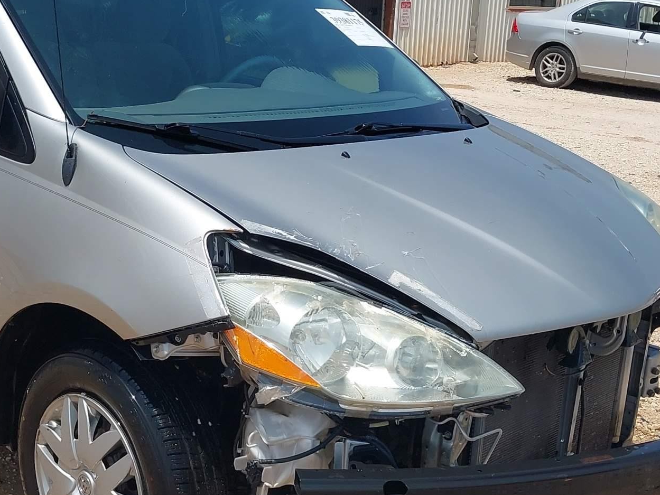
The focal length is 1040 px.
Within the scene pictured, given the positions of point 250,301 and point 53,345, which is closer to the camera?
point 250,301

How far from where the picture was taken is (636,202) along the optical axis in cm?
374

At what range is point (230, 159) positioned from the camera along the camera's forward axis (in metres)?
2.81

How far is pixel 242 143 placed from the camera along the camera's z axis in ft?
9.64

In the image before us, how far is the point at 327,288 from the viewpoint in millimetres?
2518

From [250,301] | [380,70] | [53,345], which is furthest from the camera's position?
[380,70]

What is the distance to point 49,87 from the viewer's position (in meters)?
2.91

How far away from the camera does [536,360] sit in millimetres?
2788

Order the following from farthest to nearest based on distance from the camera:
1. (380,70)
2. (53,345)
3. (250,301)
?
(380,70)
(53,345)
(250,301)

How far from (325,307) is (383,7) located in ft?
54.1

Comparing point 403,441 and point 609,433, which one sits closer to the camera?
point 403,441

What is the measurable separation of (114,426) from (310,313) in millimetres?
659

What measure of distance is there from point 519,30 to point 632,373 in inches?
606

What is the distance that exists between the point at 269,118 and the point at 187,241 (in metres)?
0.82

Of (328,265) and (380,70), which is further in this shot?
(380,70)

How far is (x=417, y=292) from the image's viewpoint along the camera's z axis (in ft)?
8.34

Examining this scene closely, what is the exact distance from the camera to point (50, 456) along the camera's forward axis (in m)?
2.91

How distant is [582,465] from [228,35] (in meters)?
1.87

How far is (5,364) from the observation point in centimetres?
300

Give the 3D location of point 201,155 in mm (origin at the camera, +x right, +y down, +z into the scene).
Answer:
(-349, -251, 2798)

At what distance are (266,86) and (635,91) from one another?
15459mm

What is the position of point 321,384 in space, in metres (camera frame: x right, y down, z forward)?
(-0.02, 0.31, 2.38)

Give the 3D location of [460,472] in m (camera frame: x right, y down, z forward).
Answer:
(0.30, 0.52, 2.48)
